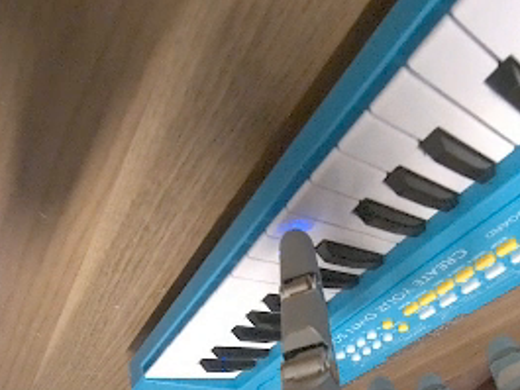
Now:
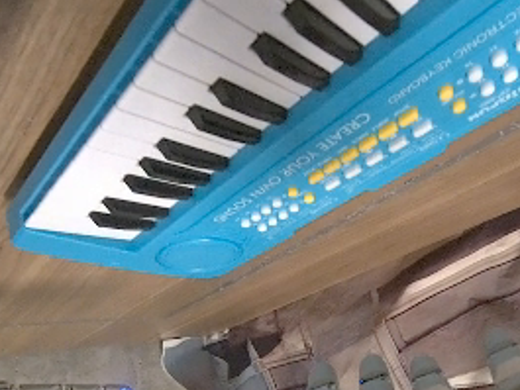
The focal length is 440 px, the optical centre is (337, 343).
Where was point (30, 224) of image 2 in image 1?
[149, 374]
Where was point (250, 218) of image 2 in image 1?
[345, 350]
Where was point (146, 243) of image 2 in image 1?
[247, 381]
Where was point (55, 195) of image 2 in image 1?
[173, 347]
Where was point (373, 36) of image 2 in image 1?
[468, 184]
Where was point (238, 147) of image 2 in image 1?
[336, 293]
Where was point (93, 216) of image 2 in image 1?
[203, 363]
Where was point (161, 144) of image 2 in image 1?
[267, 298]
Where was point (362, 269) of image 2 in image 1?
[448, 377]
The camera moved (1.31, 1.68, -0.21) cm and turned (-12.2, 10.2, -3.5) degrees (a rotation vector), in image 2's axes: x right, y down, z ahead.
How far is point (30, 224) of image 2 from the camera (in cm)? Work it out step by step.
In image 1: (149, 374)
Lens distortion: small, but non-square pixels can throw off triangulation
Depth ≈ 26.5 cm
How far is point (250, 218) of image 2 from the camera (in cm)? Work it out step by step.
In image 1: (345, 350)
Lens distortion: small, but non-square pixels can throw off triangulation
Depth ≈ 29.0 cm
